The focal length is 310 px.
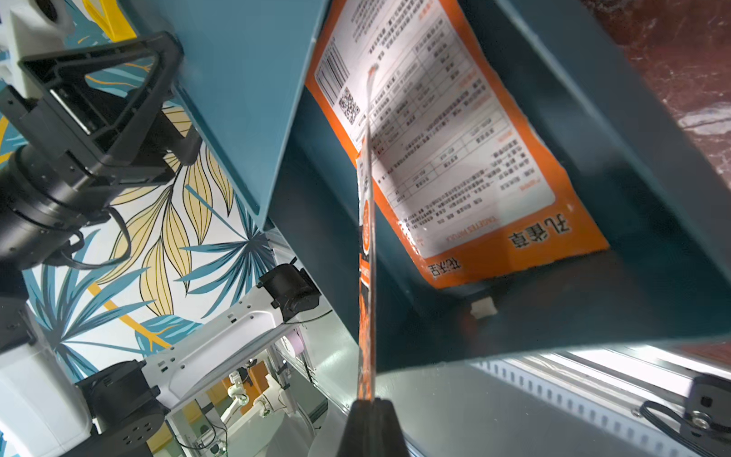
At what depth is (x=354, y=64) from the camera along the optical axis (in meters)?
0.177

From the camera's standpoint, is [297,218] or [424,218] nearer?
[424,218]

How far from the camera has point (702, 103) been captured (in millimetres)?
198

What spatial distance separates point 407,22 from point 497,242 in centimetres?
11.0

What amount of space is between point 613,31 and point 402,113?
0.570ft

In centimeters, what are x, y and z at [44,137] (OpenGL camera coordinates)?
(-19.3, 5.1, -18.9)

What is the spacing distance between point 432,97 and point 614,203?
0.089 metres

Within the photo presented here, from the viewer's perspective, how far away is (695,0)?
0.608 feet

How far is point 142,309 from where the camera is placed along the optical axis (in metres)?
0.685

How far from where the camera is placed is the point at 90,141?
185mm

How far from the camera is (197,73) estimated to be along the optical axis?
0.194 metres

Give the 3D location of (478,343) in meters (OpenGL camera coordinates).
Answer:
(0.050, -0.047, -0.132)

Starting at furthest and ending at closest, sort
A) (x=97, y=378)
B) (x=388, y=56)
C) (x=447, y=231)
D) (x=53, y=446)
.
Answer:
1. (x=97, y=378)
2. (x=53, y=446)
3. (x=447, y=231)
4. (x=388, y=56)

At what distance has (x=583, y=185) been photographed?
126 mm

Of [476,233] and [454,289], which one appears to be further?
[454,289]

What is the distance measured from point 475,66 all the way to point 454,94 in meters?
0.014

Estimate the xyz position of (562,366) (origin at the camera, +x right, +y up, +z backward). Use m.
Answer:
(0.224, -0.146, -0.340)

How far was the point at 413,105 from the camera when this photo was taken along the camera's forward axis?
16.2 cm

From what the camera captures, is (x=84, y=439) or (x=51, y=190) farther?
(x=84, y=439)

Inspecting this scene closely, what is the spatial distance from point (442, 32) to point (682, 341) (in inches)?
5.22

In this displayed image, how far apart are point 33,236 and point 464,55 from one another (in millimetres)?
311

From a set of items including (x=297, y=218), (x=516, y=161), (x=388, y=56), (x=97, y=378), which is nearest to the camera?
(x=516, y=161)

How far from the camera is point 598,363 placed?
0.310 meters
